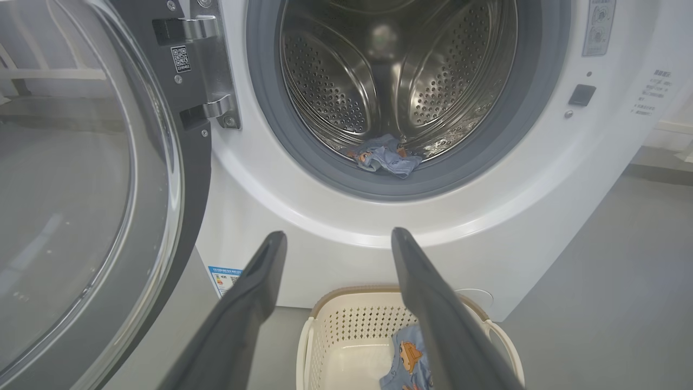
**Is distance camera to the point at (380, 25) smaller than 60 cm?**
yes

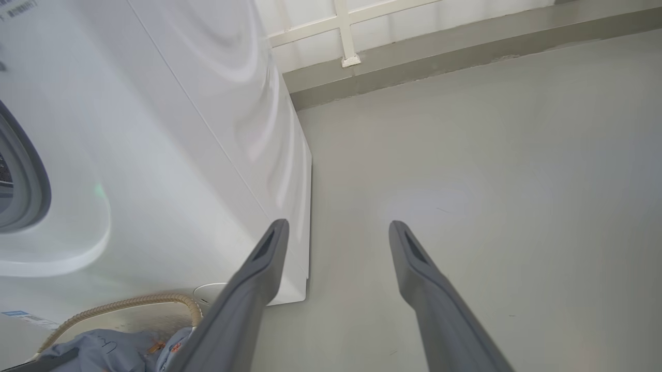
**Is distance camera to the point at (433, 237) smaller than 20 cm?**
no

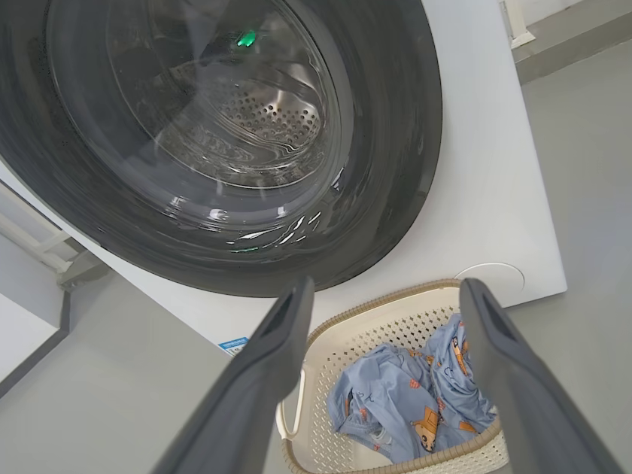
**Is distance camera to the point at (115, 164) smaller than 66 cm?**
yes

